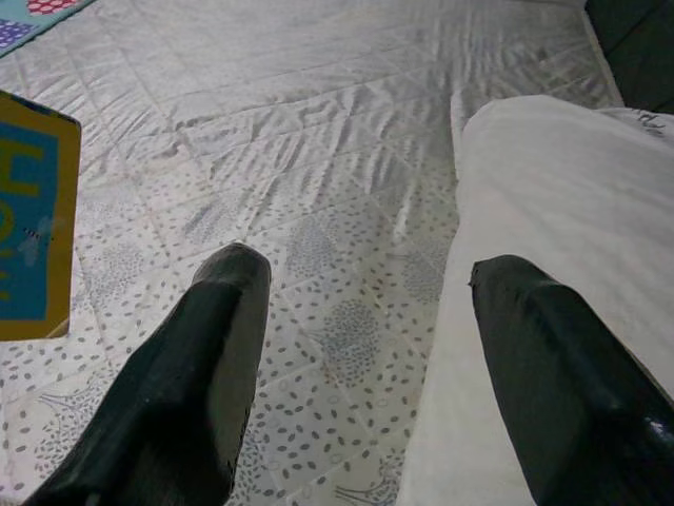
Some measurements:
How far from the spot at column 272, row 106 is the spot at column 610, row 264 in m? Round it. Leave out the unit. 0.60
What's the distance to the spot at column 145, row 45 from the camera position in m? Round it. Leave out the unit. 0.91
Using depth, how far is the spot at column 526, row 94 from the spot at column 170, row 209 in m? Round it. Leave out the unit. 0.68
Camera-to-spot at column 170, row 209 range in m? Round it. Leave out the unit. 0.59
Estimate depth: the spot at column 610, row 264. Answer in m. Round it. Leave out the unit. 0.35
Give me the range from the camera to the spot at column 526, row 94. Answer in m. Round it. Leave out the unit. 0.82
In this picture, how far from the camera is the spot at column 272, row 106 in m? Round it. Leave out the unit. 0.77
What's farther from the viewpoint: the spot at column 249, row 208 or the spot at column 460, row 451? spot at column 249, row 208
